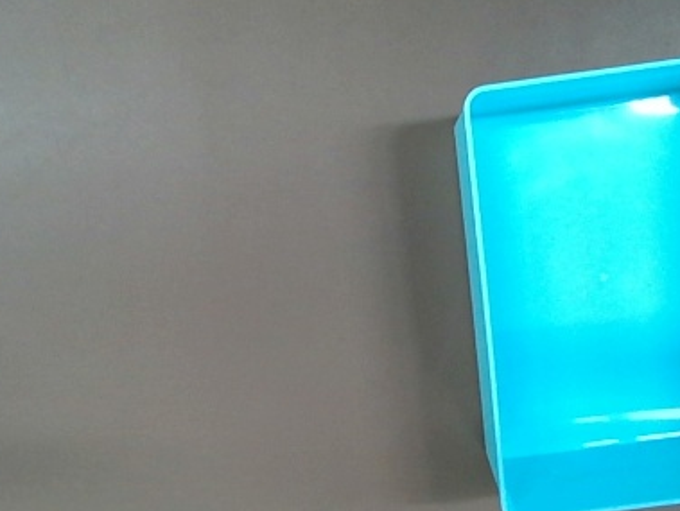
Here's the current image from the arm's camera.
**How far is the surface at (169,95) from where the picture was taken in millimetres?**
582

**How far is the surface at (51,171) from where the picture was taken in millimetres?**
587

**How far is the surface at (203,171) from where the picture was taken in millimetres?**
588

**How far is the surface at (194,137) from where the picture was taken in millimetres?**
585

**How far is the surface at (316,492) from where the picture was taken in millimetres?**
613

